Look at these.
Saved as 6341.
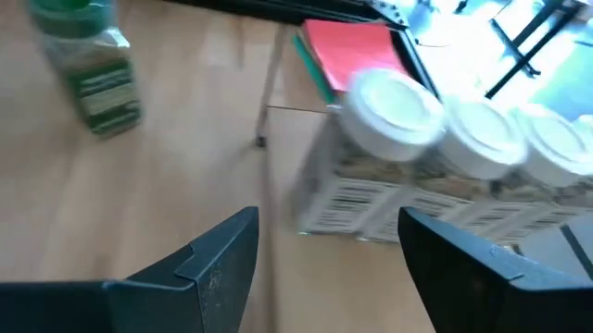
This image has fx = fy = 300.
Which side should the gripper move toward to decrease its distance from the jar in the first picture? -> left
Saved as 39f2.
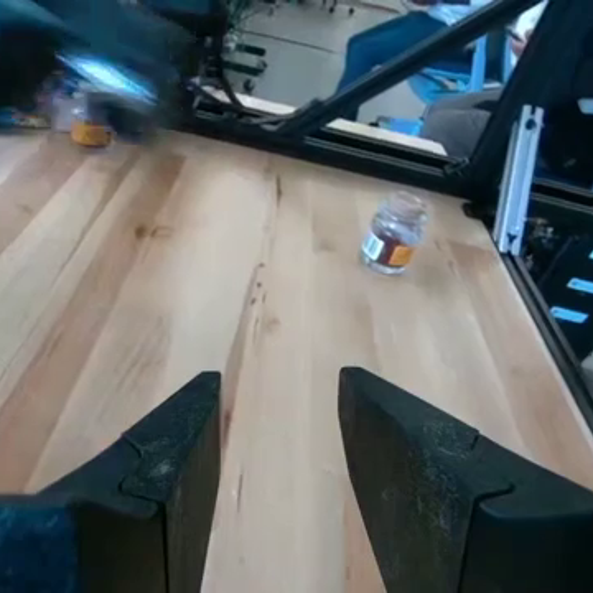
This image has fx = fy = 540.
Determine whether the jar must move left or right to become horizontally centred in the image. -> left
